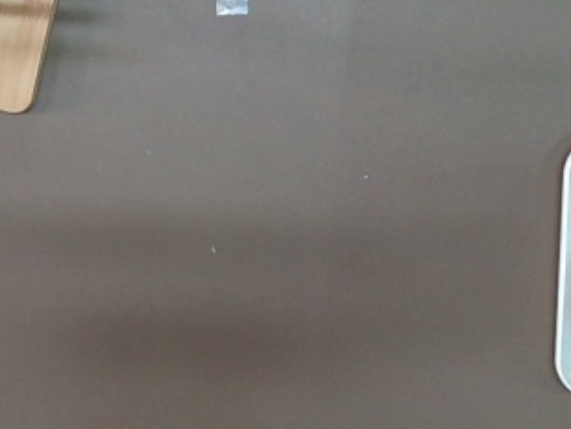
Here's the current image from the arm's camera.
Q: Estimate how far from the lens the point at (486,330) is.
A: about 60.5 cm
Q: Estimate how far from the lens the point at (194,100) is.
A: about 54.5 cm
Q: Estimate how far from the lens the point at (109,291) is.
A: about 56.2 cm
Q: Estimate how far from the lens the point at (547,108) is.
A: about 57.8 cm
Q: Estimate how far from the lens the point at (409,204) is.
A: about 57.9 cm
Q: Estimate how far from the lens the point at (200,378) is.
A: about 58.3 cm
